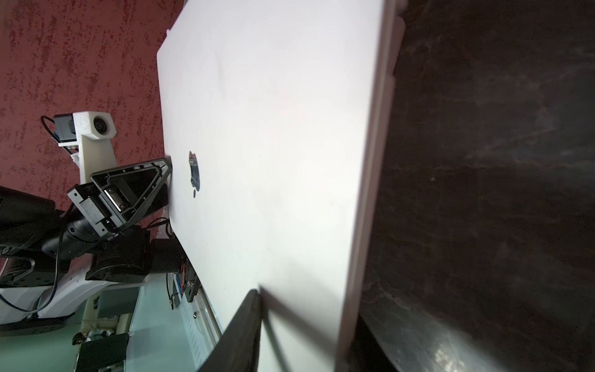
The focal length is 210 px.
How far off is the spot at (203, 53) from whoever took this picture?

Depth: 12.9 cm.

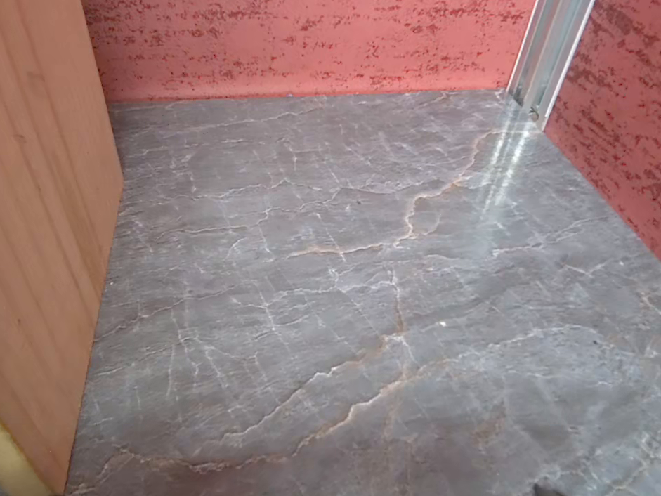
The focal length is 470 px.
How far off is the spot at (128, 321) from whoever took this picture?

Depth: 23.5 cm.

